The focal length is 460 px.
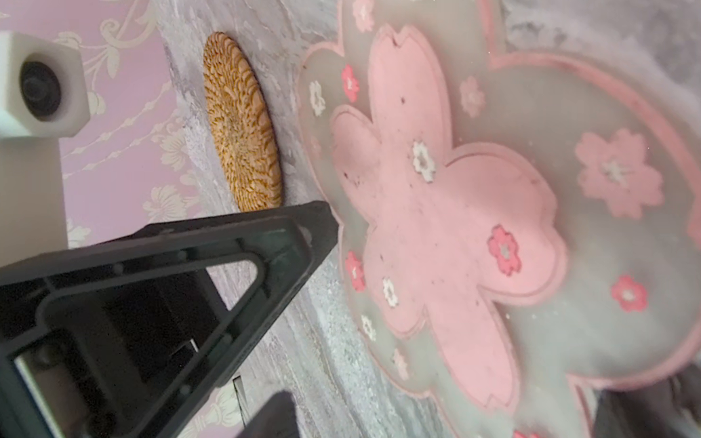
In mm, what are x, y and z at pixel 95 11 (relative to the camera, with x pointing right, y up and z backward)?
(-229, 181, -454)

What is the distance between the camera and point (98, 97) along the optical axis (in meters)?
0.481

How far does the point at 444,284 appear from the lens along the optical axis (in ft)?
0.435

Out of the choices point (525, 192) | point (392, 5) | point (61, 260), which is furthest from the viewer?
point (61, 260)

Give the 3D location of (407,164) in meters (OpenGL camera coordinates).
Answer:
(0.017, 0.015, -0.130)

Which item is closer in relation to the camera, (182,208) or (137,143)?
(137,143)

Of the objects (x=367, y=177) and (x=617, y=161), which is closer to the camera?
(x=617, y=161)

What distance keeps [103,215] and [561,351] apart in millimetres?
514

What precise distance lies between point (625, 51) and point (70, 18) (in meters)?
0.503

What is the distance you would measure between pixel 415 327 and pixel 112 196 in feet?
1.474

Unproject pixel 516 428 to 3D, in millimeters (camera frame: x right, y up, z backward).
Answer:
(45, -52, -124)

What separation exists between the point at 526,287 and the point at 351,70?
0.082 meters

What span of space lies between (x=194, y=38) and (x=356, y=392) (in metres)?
0.232

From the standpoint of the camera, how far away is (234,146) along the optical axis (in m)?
0.280

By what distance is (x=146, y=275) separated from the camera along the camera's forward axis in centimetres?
14.4

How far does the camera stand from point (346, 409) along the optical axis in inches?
10.20

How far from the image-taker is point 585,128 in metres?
0.075

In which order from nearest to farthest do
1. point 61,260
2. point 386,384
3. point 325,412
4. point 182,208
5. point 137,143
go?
point 61,260 < point 386,384 < point 325,412 < point 137,143 < point 182,208

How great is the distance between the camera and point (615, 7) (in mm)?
63

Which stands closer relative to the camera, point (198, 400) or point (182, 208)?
point (198, 400)

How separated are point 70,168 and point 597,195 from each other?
518 mm

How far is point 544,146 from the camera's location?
0.277 feet

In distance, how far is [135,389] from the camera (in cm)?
15.5
